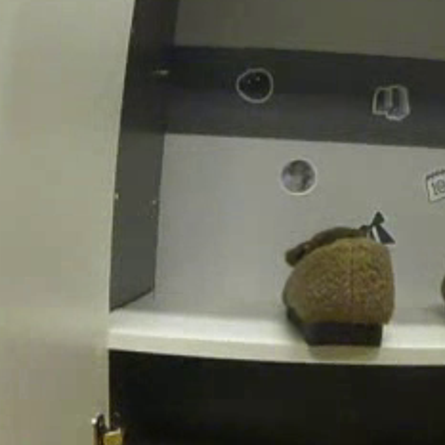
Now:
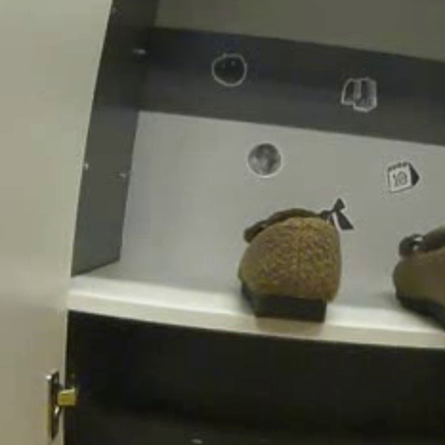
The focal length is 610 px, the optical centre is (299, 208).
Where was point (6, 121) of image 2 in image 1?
[30, 152]
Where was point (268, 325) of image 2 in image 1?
[321, 353]
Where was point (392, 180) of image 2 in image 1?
[431, 189]
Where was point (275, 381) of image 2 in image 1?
[331, 409]
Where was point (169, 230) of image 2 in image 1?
[204, 256]
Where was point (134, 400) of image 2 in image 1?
[184, 437]
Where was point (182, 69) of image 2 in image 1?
[206, 88]
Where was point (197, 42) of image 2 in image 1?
[220, 60]
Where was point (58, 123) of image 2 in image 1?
[85, 151]
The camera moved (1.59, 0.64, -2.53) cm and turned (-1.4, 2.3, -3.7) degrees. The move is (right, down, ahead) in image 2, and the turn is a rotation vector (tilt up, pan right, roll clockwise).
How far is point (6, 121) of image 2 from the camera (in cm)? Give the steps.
Same point in image 1: (30, 152)
Lens distortion: too large to triangulate
Depth ≈ 29.3 cm
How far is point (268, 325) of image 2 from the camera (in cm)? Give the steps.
Same point in image 1: (321, 353)
Lens distortion: too large to triangulate
Depth ≈ 45.4 cm
